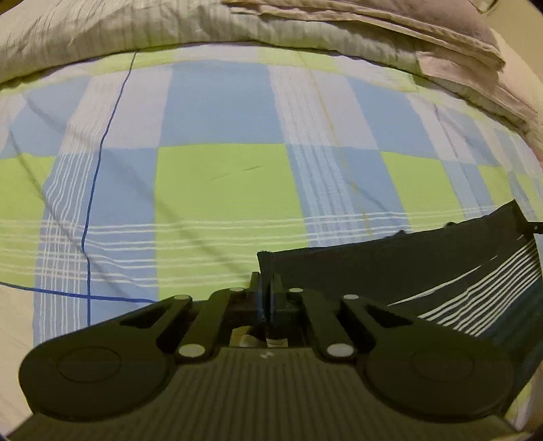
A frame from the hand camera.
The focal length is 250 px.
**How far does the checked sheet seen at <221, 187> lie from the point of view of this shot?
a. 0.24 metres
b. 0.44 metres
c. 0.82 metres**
a.

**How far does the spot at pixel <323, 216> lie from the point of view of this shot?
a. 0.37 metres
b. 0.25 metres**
b.

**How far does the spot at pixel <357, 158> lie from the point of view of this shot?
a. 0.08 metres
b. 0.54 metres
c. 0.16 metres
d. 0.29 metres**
d.

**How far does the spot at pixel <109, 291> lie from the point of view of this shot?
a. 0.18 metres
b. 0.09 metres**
a.

